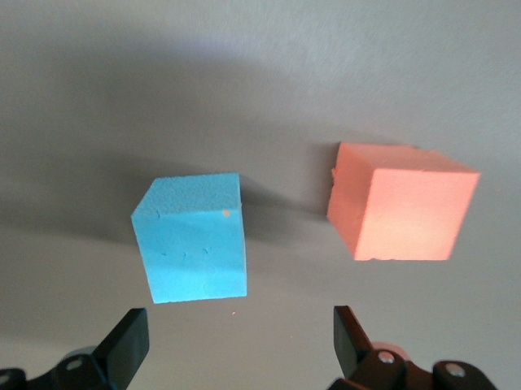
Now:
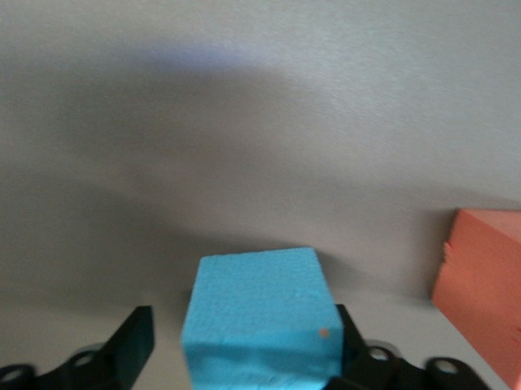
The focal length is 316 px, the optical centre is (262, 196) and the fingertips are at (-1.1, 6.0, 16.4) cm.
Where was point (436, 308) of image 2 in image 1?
[327, 219]
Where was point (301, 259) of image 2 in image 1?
[227, 178]
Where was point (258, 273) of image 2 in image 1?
[193, 185]
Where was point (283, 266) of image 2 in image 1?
[212, 182]
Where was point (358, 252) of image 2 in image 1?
[270, 177]
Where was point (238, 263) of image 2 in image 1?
[181, 181]
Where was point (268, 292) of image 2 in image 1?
[197, 195]
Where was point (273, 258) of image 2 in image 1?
[207, 178]
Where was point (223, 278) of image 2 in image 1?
[167, 188]
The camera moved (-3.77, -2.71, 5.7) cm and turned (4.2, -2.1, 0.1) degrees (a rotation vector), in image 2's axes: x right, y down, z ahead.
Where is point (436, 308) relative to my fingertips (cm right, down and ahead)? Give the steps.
Same point in image 1: (327, 219)
Lens distortion: small
With the camera's turn undone = (327, 219) rotated by (-4.2, 2.1, -0.1) degrees = (340, 243)
Shift in x = 340 - 436 = -96 px
Pixels from centre = 340 - 262 = 78 px
Depth = (focal length * move right - pixels from centre * move ahead) / shift = (316 * (-3.77) - 78 * 5.7) / (-96) = (-1191.32 - 444.6) / (-96) = -1635.92 / (-96) = 17.0 cm
Right of the camera: about 9.5 cm
Down from the camera: about 6.2 cm
Offset = (right, down, depth) - fingertips = (9.5, 6.2, 17.0) - (-1.1, 6.0, 16.4) = (10.6, 0.2, 0.6) cm
Between the fingers? no
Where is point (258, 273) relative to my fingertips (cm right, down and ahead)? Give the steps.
Same point in image 1: (193, 185)
Lens distortion: small
With the camera's turn undone = (193, 185) rotated by (-4.2, 2.1, -0.1) degrees = (205, 208)
Shift in y = 208 - 273 = -65 px
Pixels from centre = 208 - 196 = 12 px
Depth = (focal length * move down - pixels from centre * move ahead) / shift = (316 * (-2.71) - 12 * 5.7) / (-65) = (-856.36 - 68.4) / (-65) = -924.76 / (-65) = 14.2 cm
Right of the camera = (x - centre x) * depth / focal length = (258 - 262) * 14.2 / 316 = -0.2 cm
Down from the camera = (y - centre y) * depth / focal length = (273 - 196) * 14.2 / 316 = 3.5 cm
Offset = (right, down, depth) - fingertips = (-0.2, 3.5, 14.2) - (-1.1, 6.0, 16.4) = (0.9, -2.5, -2.2) cm
Between the fingers? no
